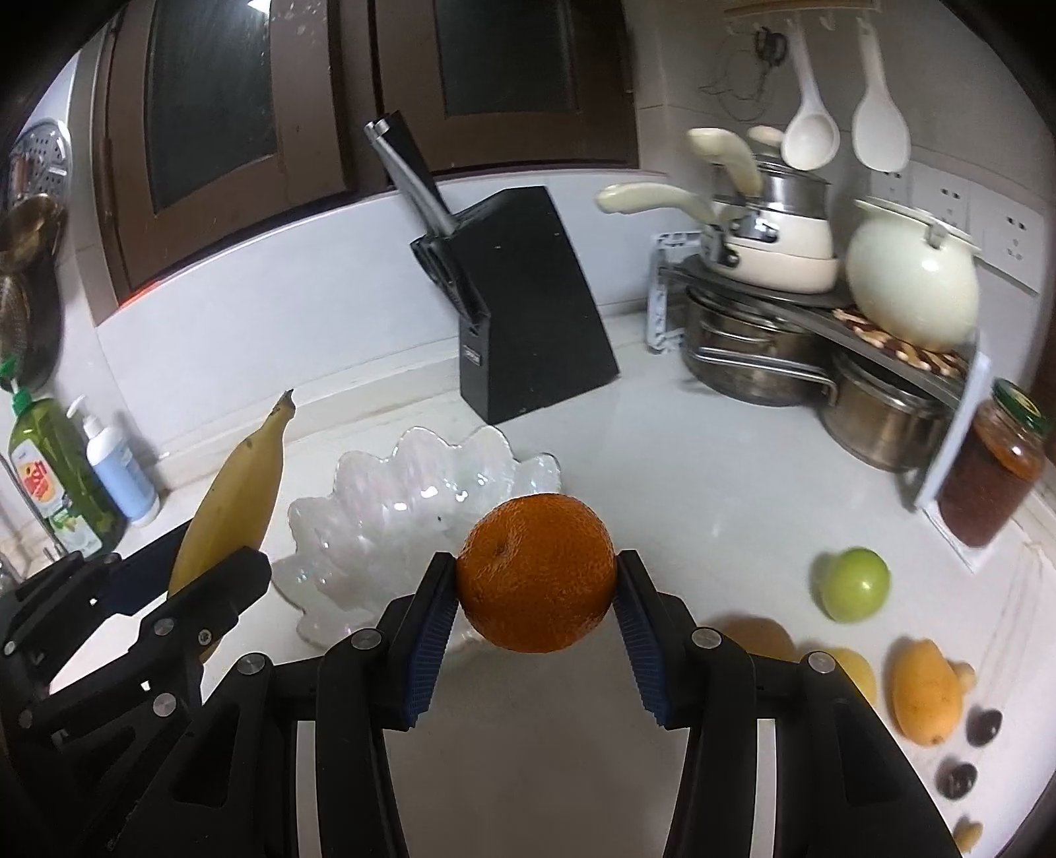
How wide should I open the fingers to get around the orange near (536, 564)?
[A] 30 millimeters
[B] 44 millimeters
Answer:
B
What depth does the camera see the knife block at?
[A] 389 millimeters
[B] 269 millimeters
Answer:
A
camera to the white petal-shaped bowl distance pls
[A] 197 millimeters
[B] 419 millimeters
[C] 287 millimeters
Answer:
C
